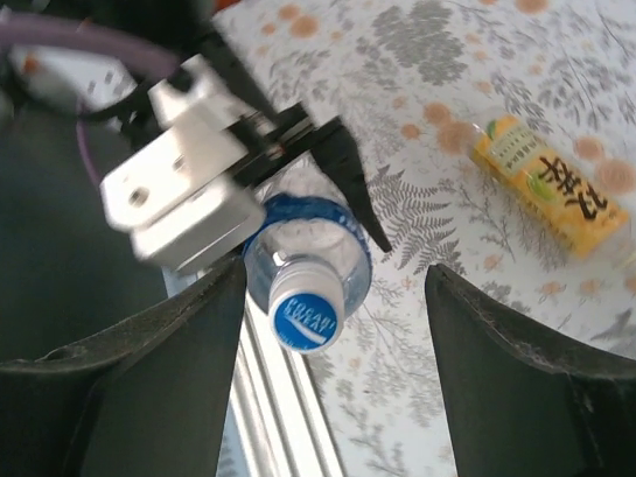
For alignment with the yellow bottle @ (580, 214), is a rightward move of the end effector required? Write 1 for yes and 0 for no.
1
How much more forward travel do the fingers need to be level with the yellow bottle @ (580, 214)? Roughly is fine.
19 cm
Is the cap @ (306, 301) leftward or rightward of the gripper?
left
